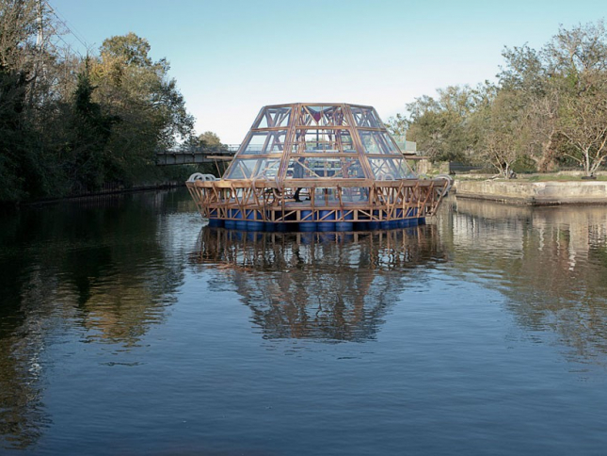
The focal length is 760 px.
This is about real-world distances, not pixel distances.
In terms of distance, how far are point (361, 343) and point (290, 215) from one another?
23253mm

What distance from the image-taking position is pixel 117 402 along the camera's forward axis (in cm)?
1006

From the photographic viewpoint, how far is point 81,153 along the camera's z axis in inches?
2667

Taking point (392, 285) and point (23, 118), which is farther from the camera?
point (23, 118)

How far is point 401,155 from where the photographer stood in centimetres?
3964

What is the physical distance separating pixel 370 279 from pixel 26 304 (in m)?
8.72

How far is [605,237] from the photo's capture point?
102 ft

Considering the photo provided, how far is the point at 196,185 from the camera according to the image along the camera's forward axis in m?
39.0

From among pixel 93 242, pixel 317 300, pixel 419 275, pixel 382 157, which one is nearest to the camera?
pixel 317 300

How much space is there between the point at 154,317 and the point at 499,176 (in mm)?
68404

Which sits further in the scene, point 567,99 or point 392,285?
point 567,99

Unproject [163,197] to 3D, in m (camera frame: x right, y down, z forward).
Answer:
(-14.71, -3.21, 80.19)

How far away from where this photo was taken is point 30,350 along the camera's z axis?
12904 millimetres

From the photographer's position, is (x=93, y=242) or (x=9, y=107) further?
(x=9, y=107)

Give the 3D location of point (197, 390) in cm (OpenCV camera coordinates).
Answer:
(-147, 225, 1056)

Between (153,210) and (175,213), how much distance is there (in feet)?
12.9

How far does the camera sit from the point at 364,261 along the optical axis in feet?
79.7

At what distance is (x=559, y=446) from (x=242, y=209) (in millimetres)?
29379

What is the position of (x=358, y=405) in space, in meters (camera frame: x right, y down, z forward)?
(0.71, 2.29, 9.80)

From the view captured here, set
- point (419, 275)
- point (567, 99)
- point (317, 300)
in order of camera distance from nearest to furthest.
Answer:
point (317, 300)
point (419, 275)
point (567, 99)

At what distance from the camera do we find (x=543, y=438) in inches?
340

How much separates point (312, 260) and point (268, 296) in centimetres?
663

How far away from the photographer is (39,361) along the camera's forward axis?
1218 cm
